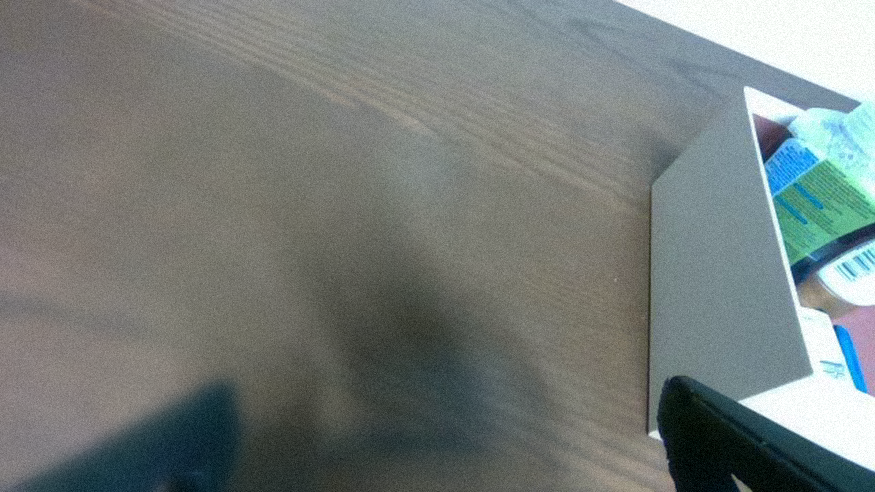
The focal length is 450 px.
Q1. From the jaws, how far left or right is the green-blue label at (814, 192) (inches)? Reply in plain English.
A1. The left/right gap between the gripper fingers and the green-blue label at (814, 192) measures 8 inches right.

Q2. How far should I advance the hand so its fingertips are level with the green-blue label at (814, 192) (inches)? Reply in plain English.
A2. Only counting the approach direction, the green-blue label at (814, 192) is forward of the fingertip plane by 6 inches.

